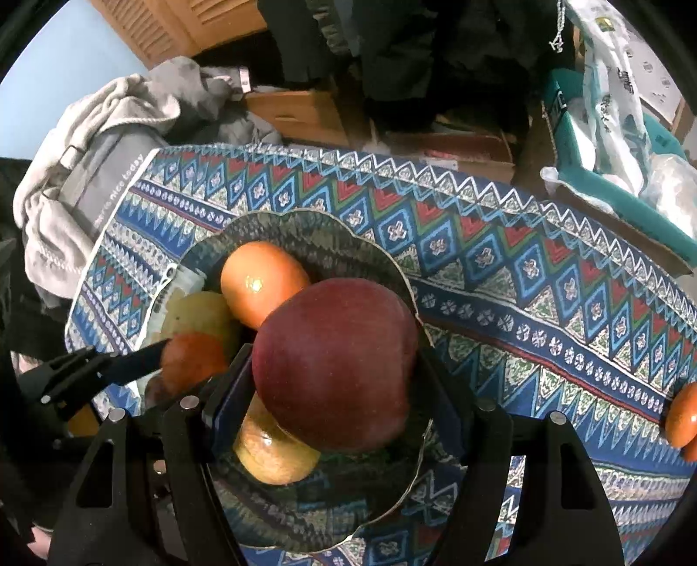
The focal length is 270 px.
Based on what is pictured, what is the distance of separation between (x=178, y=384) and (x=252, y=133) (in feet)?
2.498

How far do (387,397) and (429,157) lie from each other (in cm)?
58.3

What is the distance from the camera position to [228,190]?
0.267 metres

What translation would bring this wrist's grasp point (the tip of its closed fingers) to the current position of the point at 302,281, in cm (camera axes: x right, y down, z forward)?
(-2.3, -3.7, 4.1)

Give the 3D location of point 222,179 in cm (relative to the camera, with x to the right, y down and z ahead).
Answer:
(-13.0, -11.6, 27.2)

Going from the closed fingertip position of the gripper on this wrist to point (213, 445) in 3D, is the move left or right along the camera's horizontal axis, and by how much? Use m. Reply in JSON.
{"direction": "left", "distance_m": 0.034}

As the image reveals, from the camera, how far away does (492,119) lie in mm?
465

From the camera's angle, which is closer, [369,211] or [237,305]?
[237,305]

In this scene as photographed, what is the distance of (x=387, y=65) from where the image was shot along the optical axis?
10.59 inches

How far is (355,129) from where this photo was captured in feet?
2.099

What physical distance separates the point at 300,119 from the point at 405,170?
589mm

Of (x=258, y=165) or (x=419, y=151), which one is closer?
(x=258, y=165)

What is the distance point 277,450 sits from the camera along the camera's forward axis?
4.73 inches

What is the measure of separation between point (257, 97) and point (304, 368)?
821 millimetres

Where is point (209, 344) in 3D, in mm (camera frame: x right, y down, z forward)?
(-80, 39, 152)

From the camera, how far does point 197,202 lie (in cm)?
28.2

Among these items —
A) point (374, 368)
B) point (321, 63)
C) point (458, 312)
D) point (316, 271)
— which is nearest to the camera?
point (374, 368)

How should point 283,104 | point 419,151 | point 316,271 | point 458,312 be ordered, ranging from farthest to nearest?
1. point 283,104
2. point 419,151
3. point 316,271
4. point 458,312

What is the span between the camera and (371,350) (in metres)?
0.074

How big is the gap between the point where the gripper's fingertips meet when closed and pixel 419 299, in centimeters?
7.8

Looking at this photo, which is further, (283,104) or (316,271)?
(283,104)

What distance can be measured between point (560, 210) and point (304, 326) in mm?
202

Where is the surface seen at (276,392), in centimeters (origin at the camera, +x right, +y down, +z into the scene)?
(-1.9, 3.4, 7.7)

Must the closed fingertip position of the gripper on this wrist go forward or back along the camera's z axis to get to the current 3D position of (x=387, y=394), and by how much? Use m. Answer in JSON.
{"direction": "back", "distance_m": 0.057}

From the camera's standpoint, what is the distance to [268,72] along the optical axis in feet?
2.059

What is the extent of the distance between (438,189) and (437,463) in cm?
19.3

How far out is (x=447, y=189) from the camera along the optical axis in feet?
0.619
